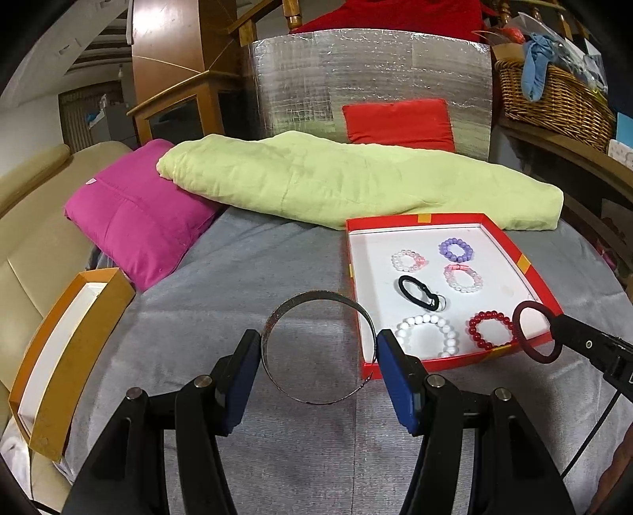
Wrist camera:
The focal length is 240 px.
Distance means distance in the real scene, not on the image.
The direct distance between the point at 176,375 and the point at 510,260 works out to 49cm.
Relative to the camera, the point at 343,350 sits at a depth of 24cm.
The camera is separated from the point at 176,375 by 22cm.
Looking through the camera, the point at 510,260 is about 29cm away.
